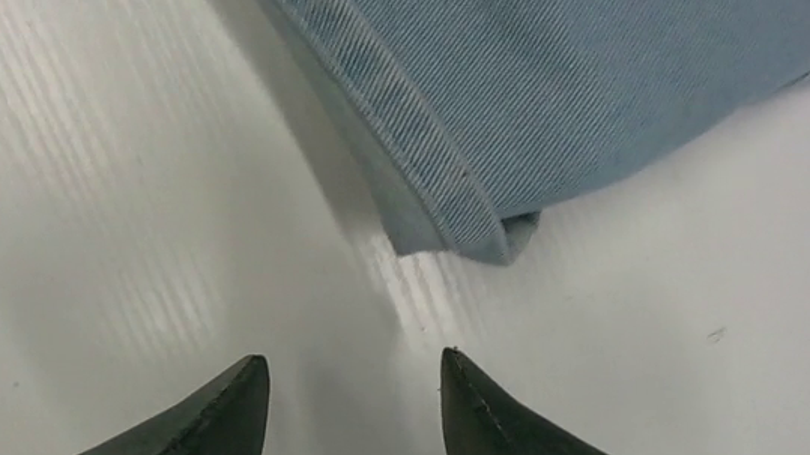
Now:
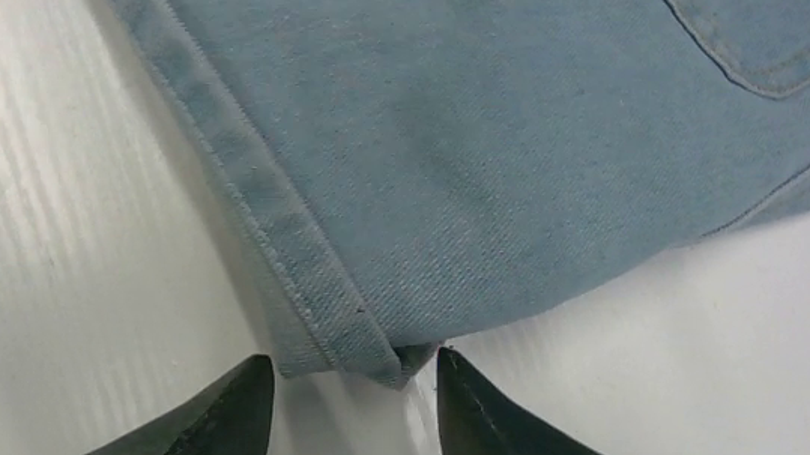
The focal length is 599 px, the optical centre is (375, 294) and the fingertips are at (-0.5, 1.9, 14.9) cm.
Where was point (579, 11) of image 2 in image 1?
out of view
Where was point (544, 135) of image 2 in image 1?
out of view
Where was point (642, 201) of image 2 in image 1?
[720, 57]
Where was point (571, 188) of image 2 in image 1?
[652, 47]
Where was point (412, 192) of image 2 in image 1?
[495, 64]
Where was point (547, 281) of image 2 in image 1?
[636, 141]
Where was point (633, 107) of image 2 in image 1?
out of view
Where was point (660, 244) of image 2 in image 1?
[739, 98]
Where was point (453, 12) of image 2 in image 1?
out of view
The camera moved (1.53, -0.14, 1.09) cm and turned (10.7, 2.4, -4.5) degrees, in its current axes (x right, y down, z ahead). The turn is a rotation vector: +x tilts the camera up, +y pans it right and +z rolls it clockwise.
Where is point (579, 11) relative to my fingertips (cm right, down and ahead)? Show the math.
Match in image 1: out of view, so can't triangulate
Estimated depth ≈ 16.7 cm
Right of the camera = (x - centre x) · depth / focal length = (579 - 375) · 16.7 / 599 = 5.7 cm
Down from the camera = (y - centre y) · depth / focal length = (11 - 294) · 16.7 / 599 = -7.9 cm
From the fingertips = (right, down, depth) - fingertips = (5.7, -7.9, 16.7) - (-0.5, 1.9, 14.9) = (6.2, -9.8, 1.8) cm
Is that point where the fingertips would close? no
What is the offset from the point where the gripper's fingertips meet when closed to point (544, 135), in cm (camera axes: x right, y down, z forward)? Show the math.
Match in image 1: out of view, so can't triangulate
Estimated depth ≈ 15.5 cm
Right of the camera = (x - centre x) · depth / focal length = (544 - 375) · 15.5 / 599 = 4.4 cm
Down from the camera = (y - centre y) · depth / focal length = (135 - 294) · 15.5 / 599 = -4.1 cm
From the fingertips = (right, down, depth) - fingertips = (4.4, -4.1, 15.5) - (-0.5, 1.9, 14.9) = (4.9, -6.0, 0.6) cm
Is that point where the fingertips would close? no
